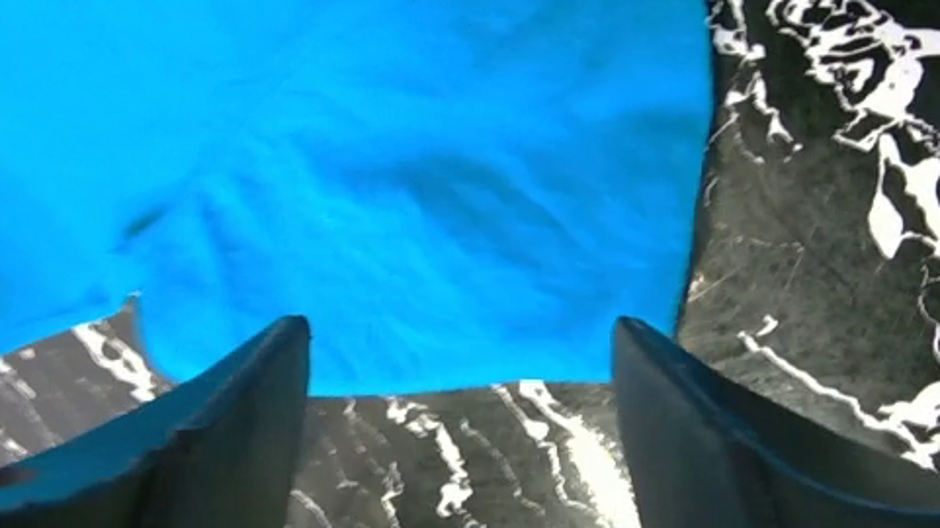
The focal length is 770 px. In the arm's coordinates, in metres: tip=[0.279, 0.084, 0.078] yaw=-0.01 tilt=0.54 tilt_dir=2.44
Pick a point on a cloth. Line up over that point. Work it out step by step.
Cloth: pixel (245, 42)
Where the gripper would land: (560, 197)
Error right in the image ≈ -0.091 m
Error up in the image ≈ 0.031 m
Image right, in the arm's axes = (cos(yaw), sin(yaw)) = (cos(-0.01), sin(-0.01)) = (1.000, -0.010)
Image up, in the arm's axes = (-sin(yaw), cos(yaw)) = (0.010, 1.000)
Move = error right · image right + error up · image up = -0.091 · (1.000, -0.010) + 0.031 · (0.010, 1.000) = (-0.091, 0.032) m
New position = tip + move = (0.279, 0.084) + (-0.091, 0.032) = (0.188, 0.116) m
Length of the move = √((-0.091)² + 0.032²) = 0.096 m
Lined up already (within 0.02 m)? 0.096 ≥ 0.02, so no
